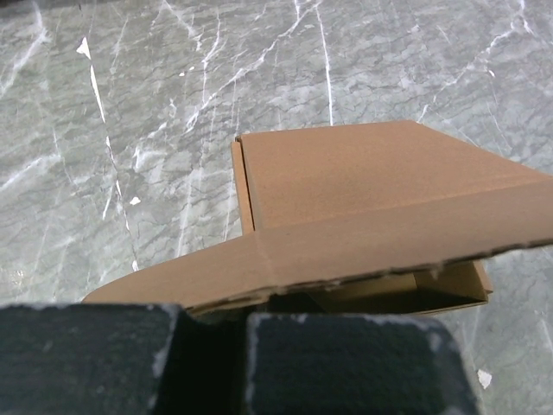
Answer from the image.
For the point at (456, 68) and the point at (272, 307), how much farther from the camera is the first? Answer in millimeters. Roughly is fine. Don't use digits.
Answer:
Two hundred thirty-one millimetres.
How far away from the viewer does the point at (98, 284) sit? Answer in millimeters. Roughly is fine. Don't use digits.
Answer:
Two hundred four millimetres.
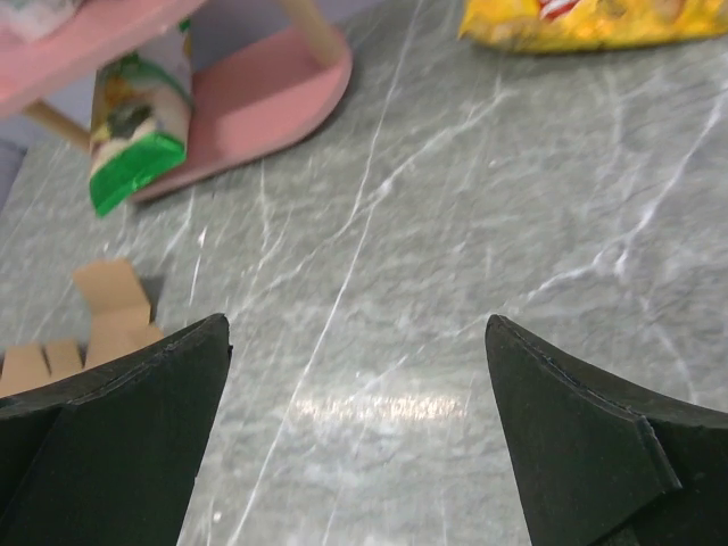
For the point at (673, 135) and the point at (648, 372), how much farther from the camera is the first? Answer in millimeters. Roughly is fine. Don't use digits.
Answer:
Fifty-one millimetres.
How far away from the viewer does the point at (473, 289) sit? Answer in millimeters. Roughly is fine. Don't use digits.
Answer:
Three hundred fifty-nine millimetres.
